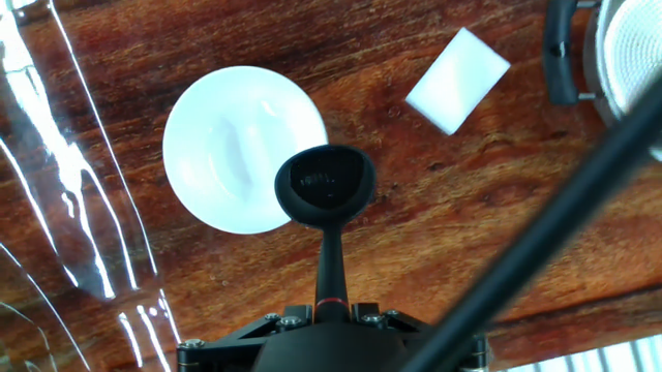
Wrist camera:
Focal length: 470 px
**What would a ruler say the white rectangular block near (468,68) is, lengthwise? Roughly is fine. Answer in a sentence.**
Measured along its longest side, the white rectangular block near (468,68) is about 10 centimeters.

